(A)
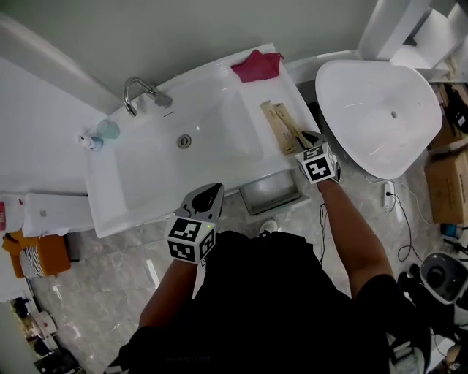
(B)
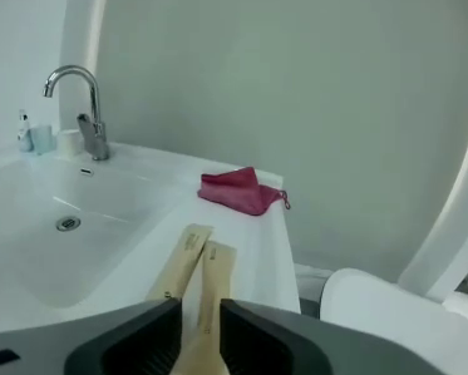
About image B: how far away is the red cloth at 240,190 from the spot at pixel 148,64 0.562 m
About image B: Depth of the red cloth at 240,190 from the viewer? 0.434 m
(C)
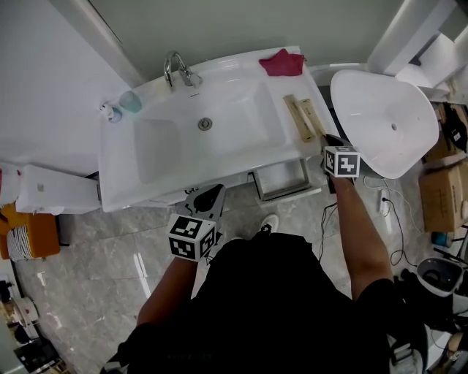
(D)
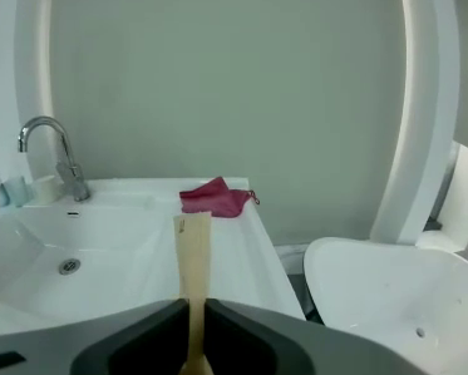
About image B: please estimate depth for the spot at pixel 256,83 0.575 m
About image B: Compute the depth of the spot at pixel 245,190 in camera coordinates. 0.438 m
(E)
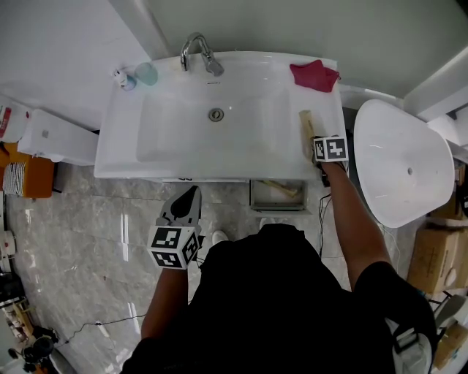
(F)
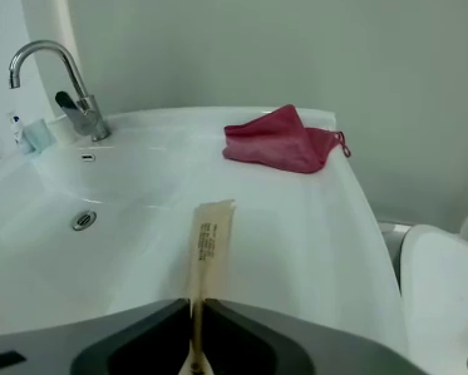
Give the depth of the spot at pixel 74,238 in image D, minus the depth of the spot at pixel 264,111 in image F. 0.078 m
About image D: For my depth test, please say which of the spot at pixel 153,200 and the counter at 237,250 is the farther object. the spot at pixel 153,200
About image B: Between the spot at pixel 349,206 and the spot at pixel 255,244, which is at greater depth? the spot at pixel 349,206
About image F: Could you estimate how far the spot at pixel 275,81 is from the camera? 0.474 m
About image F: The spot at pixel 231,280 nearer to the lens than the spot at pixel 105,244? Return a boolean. true
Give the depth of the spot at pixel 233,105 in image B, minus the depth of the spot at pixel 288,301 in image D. 0.386 m
